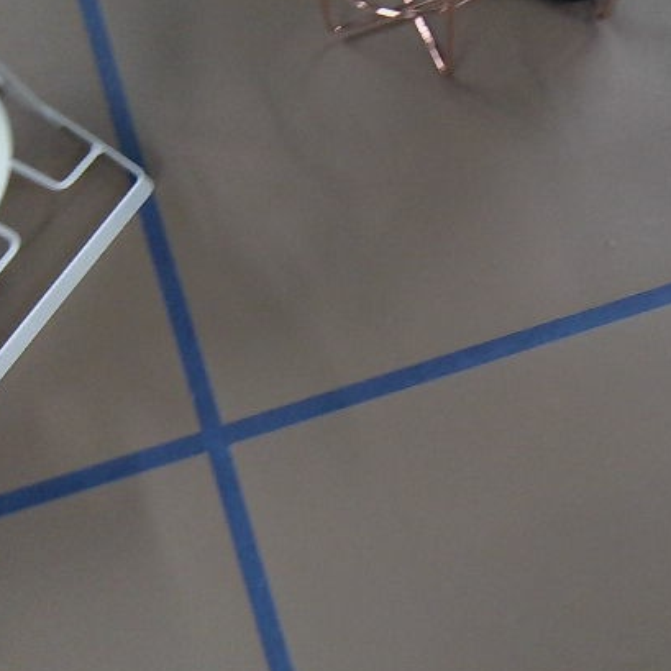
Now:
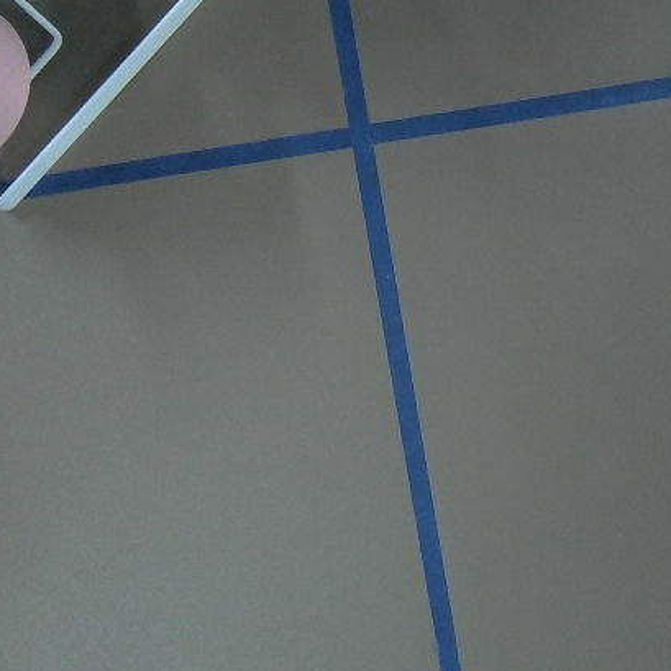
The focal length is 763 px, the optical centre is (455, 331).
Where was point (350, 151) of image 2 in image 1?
[205, 456]
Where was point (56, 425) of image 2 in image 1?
out of view
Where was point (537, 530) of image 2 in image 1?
out of view
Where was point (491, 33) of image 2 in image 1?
[336, 316]
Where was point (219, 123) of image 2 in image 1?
[62, 450]
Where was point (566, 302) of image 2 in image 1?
[457, 581]
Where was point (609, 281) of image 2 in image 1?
[498, 549]
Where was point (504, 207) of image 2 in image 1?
[374, 488]
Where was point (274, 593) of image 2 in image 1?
out of view
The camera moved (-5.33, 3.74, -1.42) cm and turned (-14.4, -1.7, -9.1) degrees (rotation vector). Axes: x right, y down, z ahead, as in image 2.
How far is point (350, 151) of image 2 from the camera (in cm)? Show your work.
Same point in image 1: (205, 456)
Lens distortion: small
Without the rotation = (205, 456) rotated by (14.4, 1.7, 9.1) degrees = (229, 225)
Disparity in x = 229 - 350 = -121 px
Pixels from centre = 229 - 455 = -226 px
Depth = (focal length * move right - pixels from centre * move ahead) / disparity = (763 * (-5.33) - (-226) * (-1.42)) / (-121) = (-4066.79 - 320.92) / (-121) = -4387.71 / (-121) = 36.3 cm
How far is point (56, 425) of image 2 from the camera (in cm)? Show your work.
Same point in image 1: out of view, so can't triangulate
Estimated depth ≈ 36.9 cm
